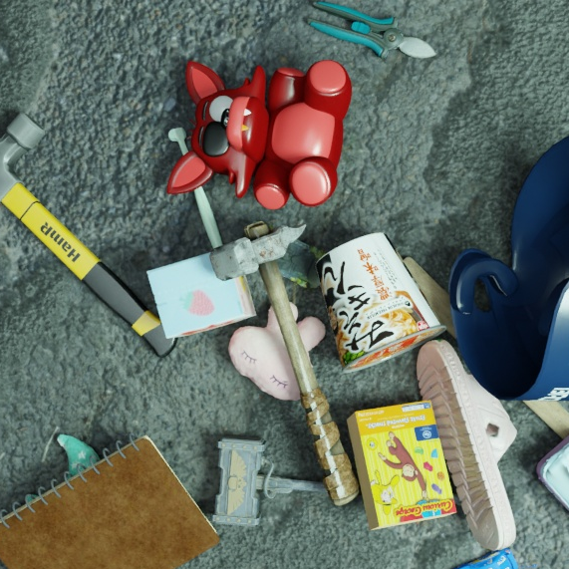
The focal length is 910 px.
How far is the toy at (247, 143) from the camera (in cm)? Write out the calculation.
Opposite edges: (167, 181), (337, 180)
Actual span across the view ≈ 18.7 cm
Span in pixels = √((337 - 167)² + (181 - 180)²) = 170 px
Depth = focal length × actual span / span in pixels = 910 × 18.7 / 170 = 100.1 cm
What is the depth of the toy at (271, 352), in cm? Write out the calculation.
Opposite edges: (312, 316), (278, 399)
Actual span across the view ≈ 10.2 cm
Span in pixels = √((312 - 278)² + (399 - 316)²) = 90 px
Depth = focal length × actual span / span in pixels = 910 × 10.2 / 90 = 103.1 cm
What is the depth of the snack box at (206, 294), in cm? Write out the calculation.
Opposite edges: (155, 306), (245, 281)
Actual span across the view ≈ 10.4 cm
Span in pixels = √((245 - 155)² + (306 - 281)²) = 93 px
Depth = focal length × actual span / span in pixels = 910 × 10.4 / 93 = 101.8 cm
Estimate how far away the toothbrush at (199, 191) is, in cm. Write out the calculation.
Opposite edges: (174, 127), (215, 247)
Actual span across the view ≈ 14.7 cm
Span in pixels = √((215 - 174)² + (247 - 127)²) = 127 px
Depth = focal length × actual span / span in pixels = 910 × 14.7 / 127 = 105.3 cm
